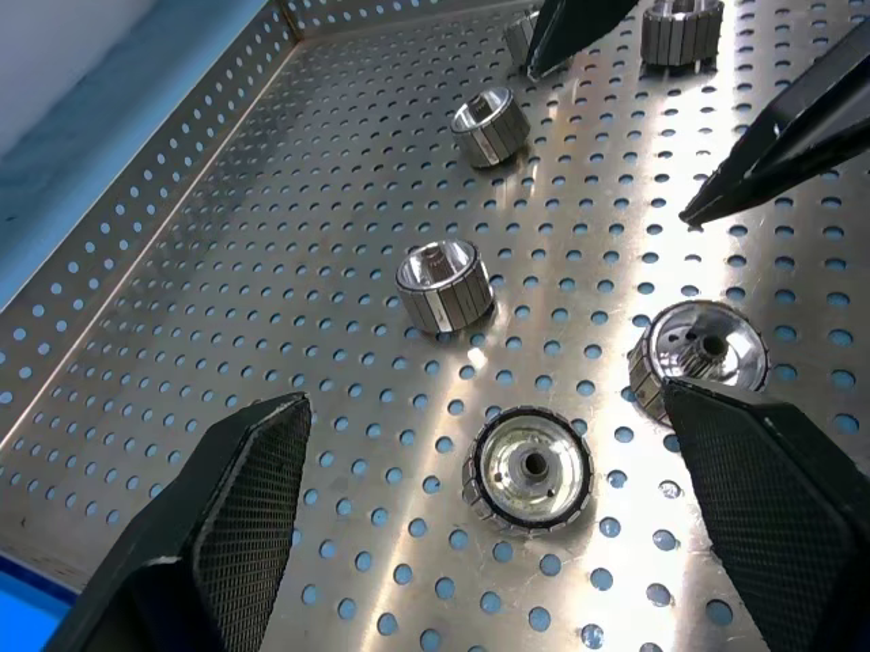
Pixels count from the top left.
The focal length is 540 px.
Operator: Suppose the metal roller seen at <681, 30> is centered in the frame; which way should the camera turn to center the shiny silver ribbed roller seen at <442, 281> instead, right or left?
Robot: left
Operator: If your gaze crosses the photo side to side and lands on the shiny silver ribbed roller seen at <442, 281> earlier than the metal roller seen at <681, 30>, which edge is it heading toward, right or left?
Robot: right
